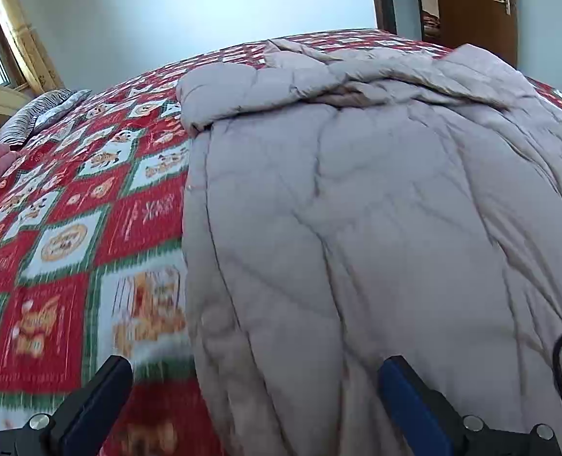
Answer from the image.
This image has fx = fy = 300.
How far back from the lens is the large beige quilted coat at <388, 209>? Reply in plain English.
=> The depth of the large beige quilted coat at <388, 209> is 14.7 centimetres.
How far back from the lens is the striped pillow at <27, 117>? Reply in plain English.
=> The depth of the striped pillow at <27, 117> is 91.2 centimetres.
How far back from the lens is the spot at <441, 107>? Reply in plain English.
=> The depth of the spot at <441, 107> is 21.6 centimetres.
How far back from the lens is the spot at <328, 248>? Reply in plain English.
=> The depth of the spot at <328, 248> is 13.1 centimetres.
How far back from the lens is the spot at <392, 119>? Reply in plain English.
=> The depth of the spot at <392, 119> is 21.1 centimetres.
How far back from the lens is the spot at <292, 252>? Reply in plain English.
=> The depth of the spot at <292, 252> is 12.9 centimetres.
